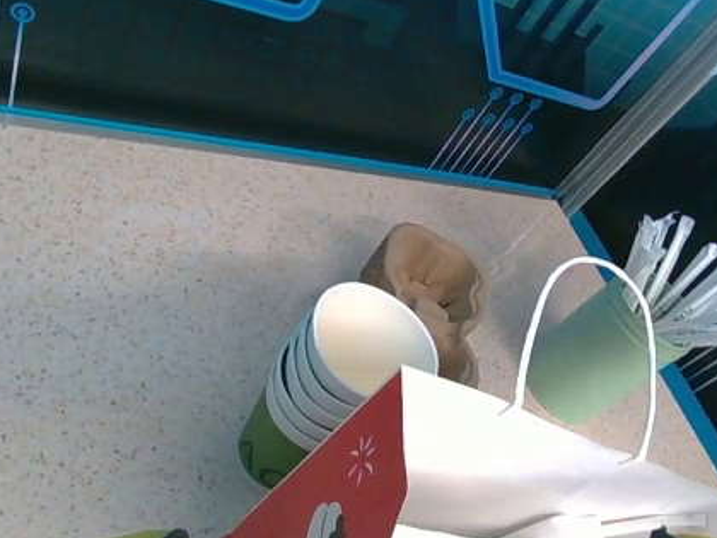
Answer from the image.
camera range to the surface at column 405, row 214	0.81 metres.
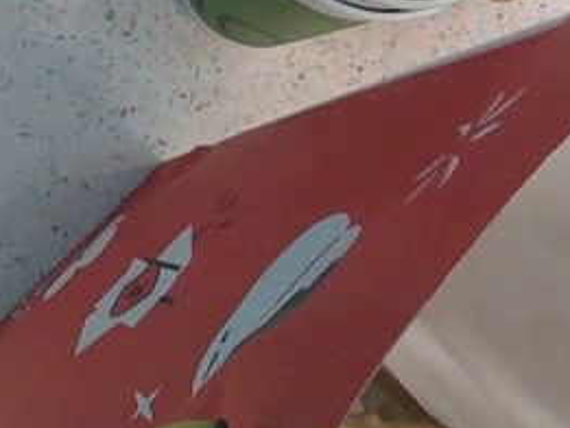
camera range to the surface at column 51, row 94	0.32 metres.
